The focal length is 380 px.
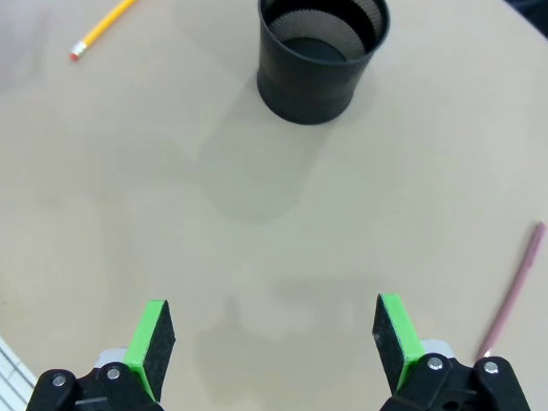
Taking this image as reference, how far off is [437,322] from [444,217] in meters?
0.086

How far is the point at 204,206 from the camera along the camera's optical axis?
0.945 ft

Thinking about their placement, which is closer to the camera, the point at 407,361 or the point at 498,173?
the point at 407,361

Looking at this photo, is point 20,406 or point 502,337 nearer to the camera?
point 502,337

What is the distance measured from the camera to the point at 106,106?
0.974ft

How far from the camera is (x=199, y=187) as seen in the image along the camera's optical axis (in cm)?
29.0

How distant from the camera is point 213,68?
0.306m

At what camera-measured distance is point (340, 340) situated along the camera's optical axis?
27.6 centimetres

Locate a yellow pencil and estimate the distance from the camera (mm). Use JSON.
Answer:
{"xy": [128, 5], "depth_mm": 310}

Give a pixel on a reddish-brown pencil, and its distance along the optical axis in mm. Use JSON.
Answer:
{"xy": [513, 288], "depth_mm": 283}

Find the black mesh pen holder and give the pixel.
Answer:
(322, 42)

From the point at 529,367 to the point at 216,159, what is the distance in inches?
13.38

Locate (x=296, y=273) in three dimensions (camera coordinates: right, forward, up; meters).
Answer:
(0.017, 0.283, -0.051)

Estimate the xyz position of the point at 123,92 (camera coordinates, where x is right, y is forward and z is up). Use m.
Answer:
(-0.129, 0.299, 0.096)

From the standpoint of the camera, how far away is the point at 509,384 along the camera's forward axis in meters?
0.081

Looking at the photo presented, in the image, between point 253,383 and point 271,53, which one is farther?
point 253,383

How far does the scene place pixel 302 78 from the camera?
0.747 ft

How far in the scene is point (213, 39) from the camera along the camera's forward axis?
0.310 meters

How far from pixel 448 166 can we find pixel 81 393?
30.6cm

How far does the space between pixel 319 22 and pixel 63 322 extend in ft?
1.048
